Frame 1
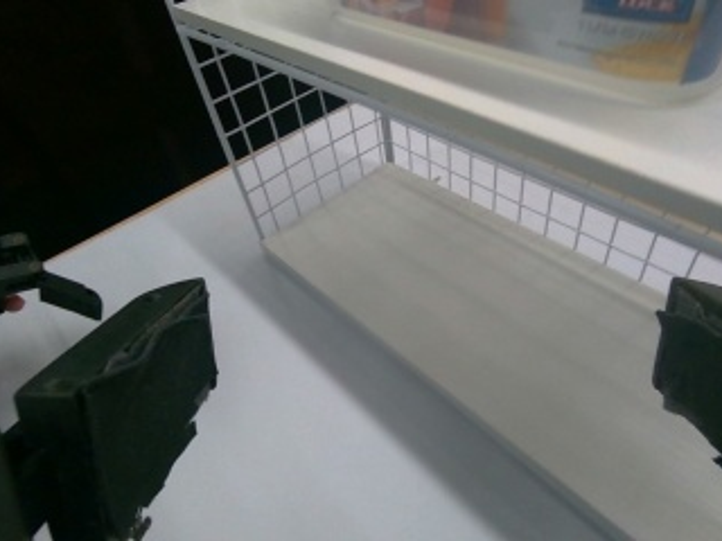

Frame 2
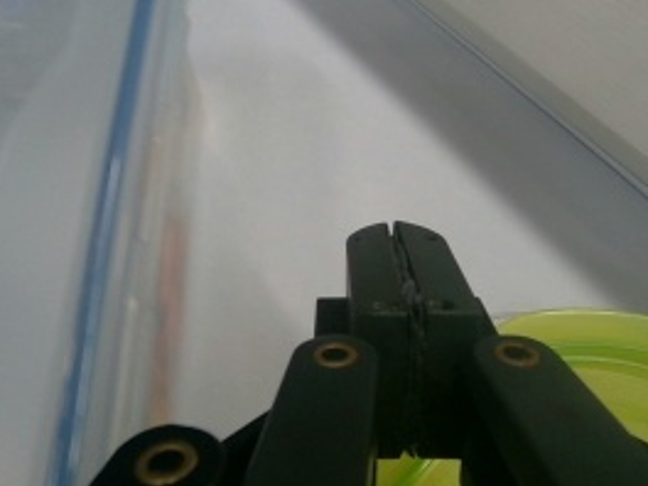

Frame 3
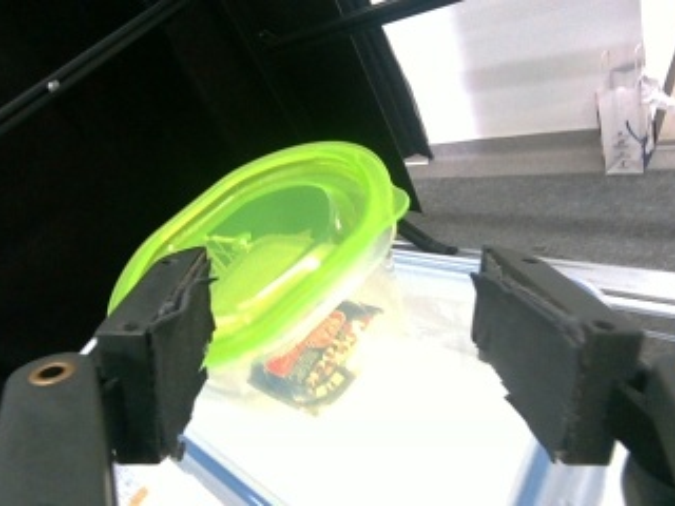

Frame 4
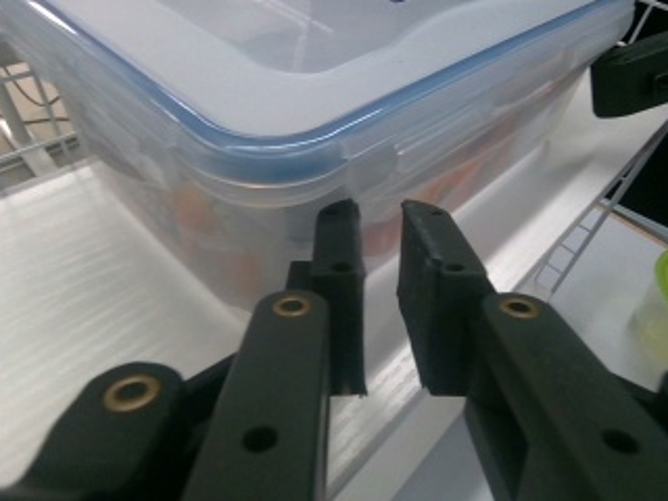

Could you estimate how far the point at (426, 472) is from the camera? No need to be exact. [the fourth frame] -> about 299 millimetres
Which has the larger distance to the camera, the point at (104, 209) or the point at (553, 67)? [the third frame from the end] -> the point at (553, 67)
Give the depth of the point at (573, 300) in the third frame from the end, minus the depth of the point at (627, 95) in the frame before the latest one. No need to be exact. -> -1160 millimetres
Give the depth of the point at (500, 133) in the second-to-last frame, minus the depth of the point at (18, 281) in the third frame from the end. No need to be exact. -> 1614 millimetres
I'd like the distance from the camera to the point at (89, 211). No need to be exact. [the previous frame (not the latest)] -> about 1126 millimetres
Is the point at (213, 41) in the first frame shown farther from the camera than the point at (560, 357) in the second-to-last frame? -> yes
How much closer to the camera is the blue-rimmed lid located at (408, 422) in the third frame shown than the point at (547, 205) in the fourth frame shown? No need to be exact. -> 31 millimetres
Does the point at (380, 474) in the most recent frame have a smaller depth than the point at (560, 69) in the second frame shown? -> no
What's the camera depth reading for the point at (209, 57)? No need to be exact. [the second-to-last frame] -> about 1285 millimetres
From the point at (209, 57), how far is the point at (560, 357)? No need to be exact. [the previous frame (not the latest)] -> about 1398 millimetres
